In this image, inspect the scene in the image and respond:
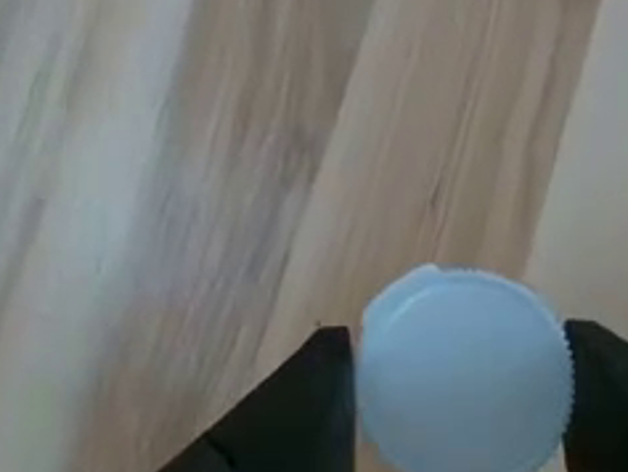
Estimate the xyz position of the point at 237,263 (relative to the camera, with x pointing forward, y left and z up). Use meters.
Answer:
(0.172, 0.015, -0.005)

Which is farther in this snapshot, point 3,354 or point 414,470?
point 3,354

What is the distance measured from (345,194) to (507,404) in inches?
2.89

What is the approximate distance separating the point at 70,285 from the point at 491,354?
9.6 cm

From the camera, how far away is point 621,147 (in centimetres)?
17.0

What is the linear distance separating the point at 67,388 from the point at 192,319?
1.08 inches

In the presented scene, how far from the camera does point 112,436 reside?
0.17 meters

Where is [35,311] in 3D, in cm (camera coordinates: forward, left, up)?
(17.3, 5.4, -1.5)

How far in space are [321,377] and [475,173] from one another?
92 mm

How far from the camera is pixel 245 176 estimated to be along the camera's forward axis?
17.4 cm

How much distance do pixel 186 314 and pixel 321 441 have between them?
0.10 m

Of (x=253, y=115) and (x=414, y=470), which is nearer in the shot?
(x=414, y=470)

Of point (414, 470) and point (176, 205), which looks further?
point (176, 205)

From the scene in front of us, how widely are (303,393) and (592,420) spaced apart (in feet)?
0.10

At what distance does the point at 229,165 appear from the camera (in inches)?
6.85

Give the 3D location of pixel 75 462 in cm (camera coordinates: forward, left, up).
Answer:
(16.9, 4.6, -4.4)

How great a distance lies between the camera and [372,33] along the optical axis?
176mm

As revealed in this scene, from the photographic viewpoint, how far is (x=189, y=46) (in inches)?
6.96

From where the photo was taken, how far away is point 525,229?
0.17 meters

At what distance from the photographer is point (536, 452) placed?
0.11 metres

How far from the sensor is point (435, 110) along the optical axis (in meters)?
0.17
